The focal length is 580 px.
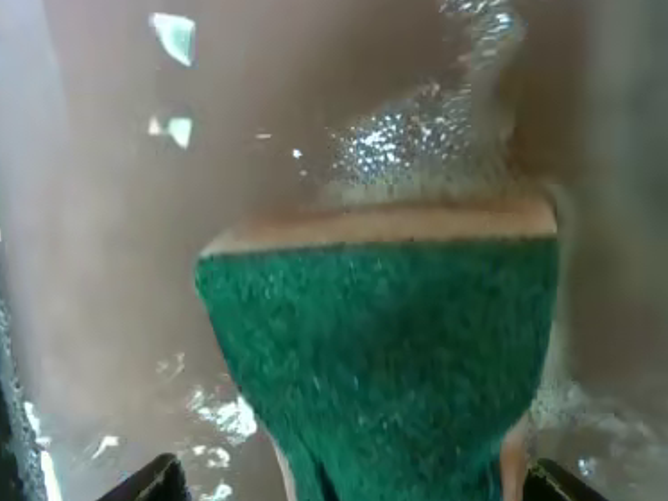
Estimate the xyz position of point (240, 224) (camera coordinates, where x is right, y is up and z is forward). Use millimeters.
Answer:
(-18, 5, 112)

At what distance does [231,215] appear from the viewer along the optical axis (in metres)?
0.112

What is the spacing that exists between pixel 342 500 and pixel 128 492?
36 mm

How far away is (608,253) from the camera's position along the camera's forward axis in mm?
101

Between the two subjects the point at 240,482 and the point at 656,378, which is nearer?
the point at 656,378

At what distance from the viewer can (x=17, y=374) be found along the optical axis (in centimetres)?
13.0

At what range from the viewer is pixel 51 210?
0.388 feet

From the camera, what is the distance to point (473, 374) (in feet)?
0.286

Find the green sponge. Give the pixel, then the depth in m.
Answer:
[384,349], 0.087 m

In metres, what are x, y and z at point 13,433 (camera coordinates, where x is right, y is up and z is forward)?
(-0.073, -0.042, 0.133)

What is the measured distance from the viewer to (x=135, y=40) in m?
0.106

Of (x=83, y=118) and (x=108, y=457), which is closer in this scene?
(x=83, y=118)

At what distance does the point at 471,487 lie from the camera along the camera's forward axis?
92 millimetres

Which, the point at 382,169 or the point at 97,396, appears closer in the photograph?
the point at 382,169

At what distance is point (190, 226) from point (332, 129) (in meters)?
0.034

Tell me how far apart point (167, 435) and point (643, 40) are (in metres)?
0.120

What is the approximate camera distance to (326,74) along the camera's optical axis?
10.2 cm
